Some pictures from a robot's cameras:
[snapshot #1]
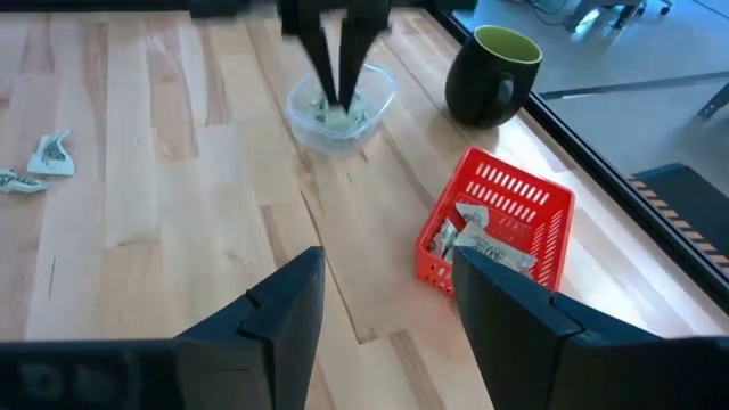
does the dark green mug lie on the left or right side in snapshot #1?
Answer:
right
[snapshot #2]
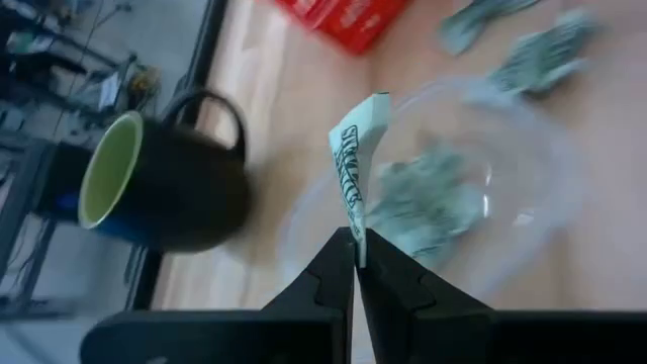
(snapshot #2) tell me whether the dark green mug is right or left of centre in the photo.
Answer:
left
